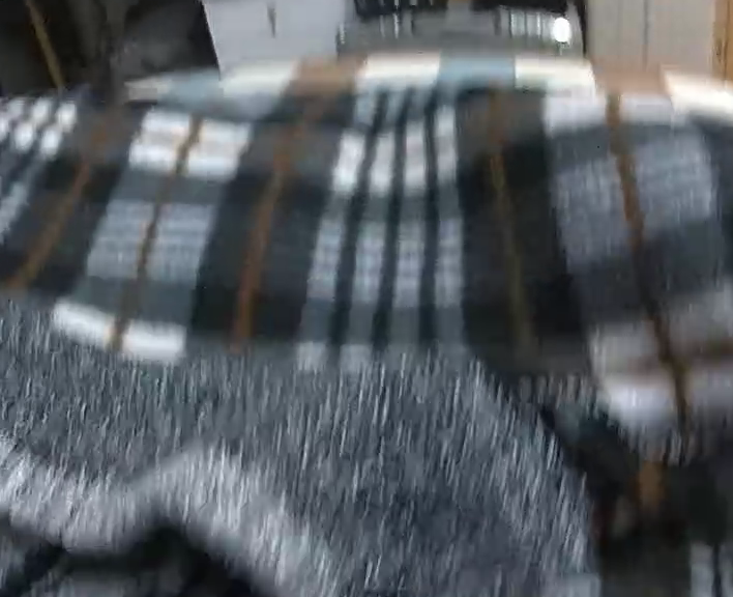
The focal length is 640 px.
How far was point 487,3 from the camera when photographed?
1.076 m

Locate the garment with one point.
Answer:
(378,243)

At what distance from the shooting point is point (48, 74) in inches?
65.30

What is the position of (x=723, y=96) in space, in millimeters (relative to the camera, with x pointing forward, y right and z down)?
(439, 282, -173)

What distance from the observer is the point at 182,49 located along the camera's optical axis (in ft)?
4.943

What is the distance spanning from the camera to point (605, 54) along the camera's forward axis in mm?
1203

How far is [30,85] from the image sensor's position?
1645 mm

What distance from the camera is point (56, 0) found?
1608 mm

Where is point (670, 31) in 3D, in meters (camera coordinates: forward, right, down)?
(1.124, 0.613, -0.567)

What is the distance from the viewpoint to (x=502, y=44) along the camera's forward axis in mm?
1036

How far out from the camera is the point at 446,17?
1.048m
